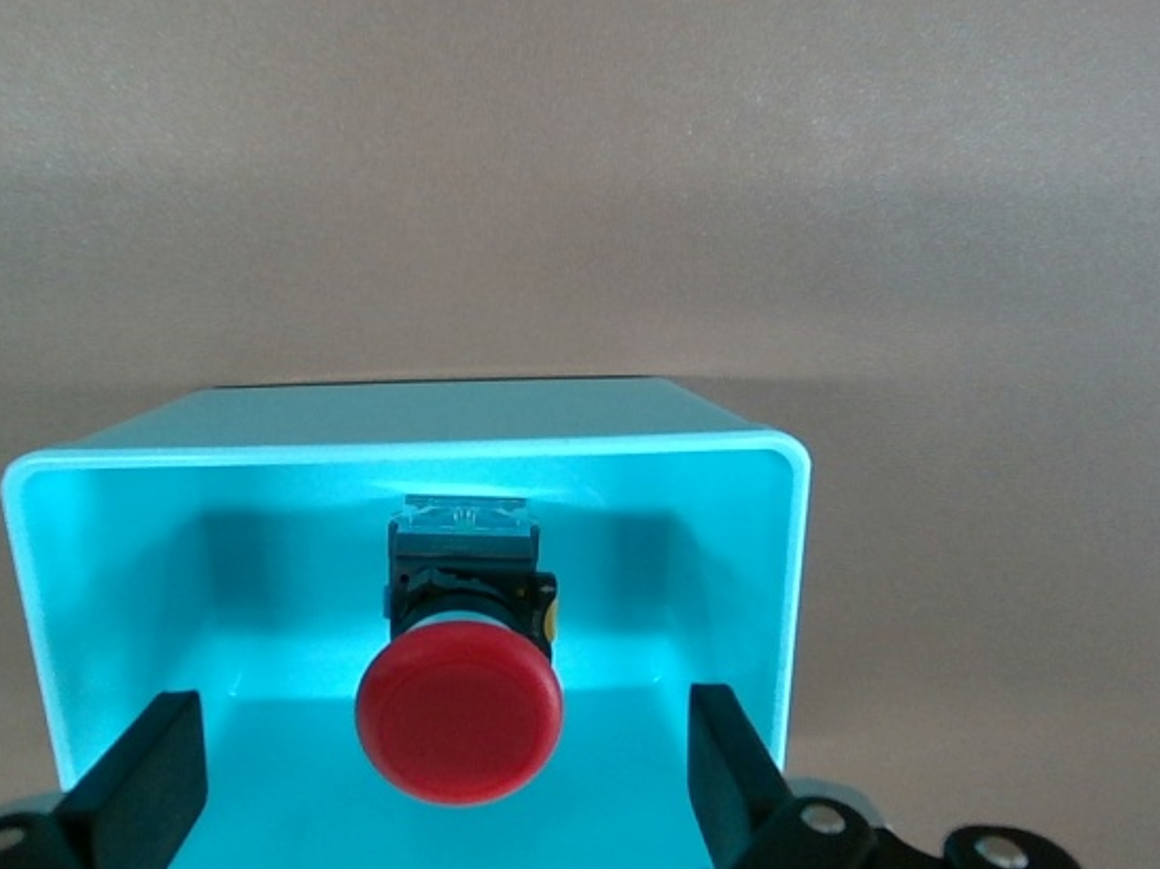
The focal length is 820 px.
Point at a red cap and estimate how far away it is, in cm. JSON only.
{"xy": [461, 700], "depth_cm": 14.7}
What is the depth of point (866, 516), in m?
0.228
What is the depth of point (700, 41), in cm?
19.4
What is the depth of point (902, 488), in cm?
22.6
